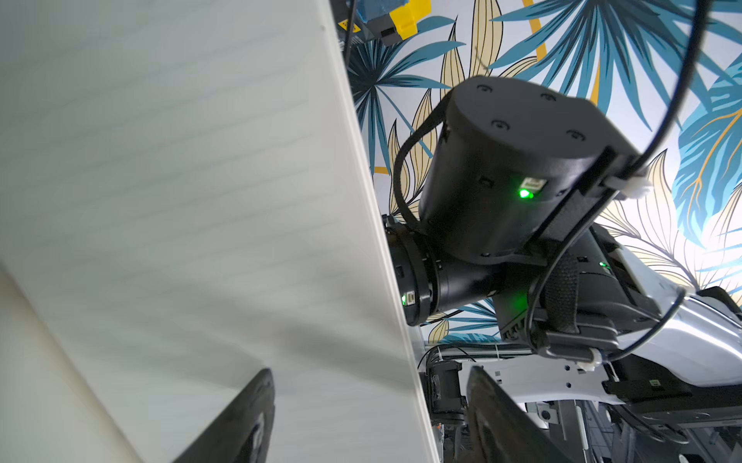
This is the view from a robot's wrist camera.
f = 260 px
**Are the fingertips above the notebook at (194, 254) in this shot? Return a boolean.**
False

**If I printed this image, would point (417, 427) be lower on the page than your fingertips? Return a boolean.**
True

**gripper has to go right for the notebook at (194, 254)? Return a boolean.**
False

